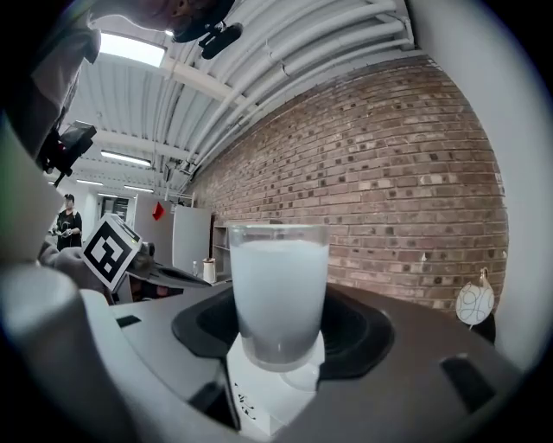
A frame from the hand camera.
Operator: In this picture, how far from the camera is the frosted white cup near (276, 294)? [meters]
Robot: About 0.061m from the camera.
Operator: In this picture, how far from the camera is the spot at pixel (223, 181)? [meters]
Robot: About 1.717m from the camera.
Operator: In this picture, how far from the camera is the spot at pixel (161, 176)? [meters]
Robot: About 3.159m from the camera.
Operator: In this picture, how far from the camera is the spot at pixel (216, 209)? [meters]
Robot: About 1.778m from the camera.
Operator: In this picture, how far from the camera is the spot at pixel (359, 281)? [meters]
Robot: About 0.584m from the camera.
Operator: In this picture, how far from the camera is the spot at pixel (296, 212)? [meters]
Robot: About 0.884m from the camera.
